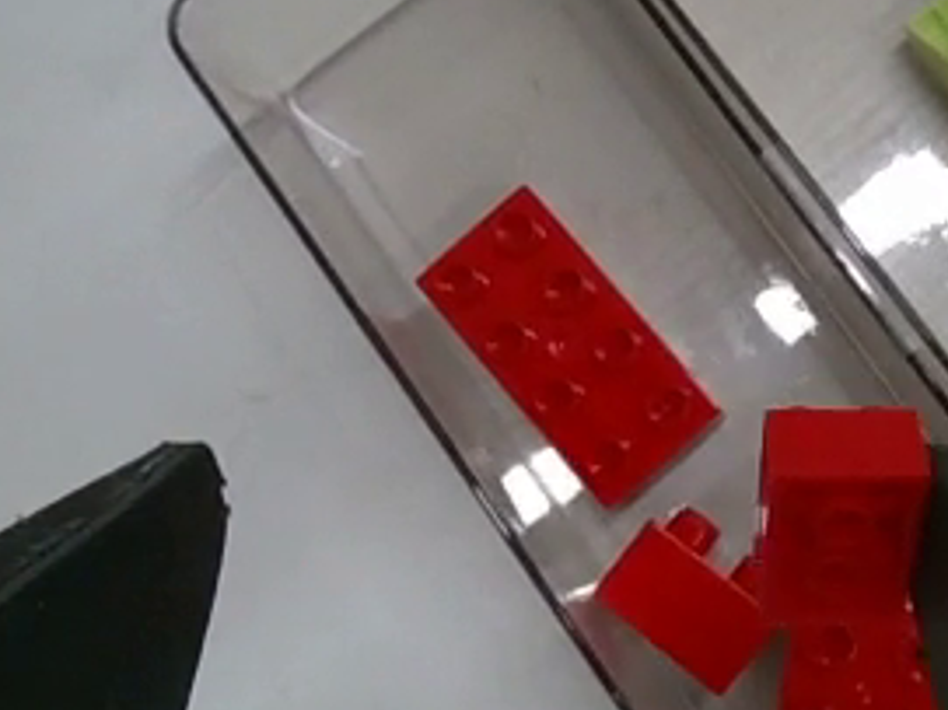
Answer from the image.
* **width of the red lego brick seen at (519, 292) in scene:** 3 cm.
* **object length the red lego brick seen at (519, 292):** 6 cm.
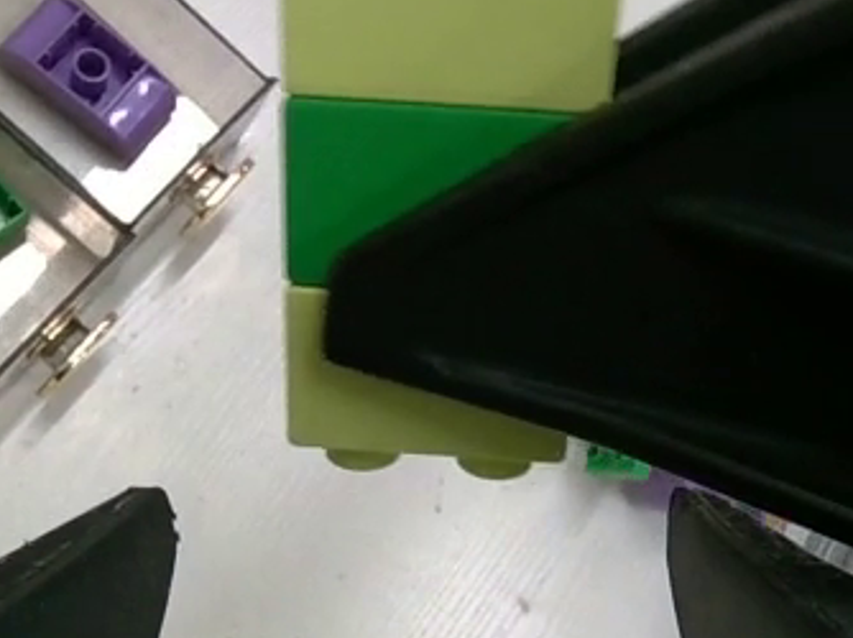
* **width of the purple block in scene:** 4 cm.
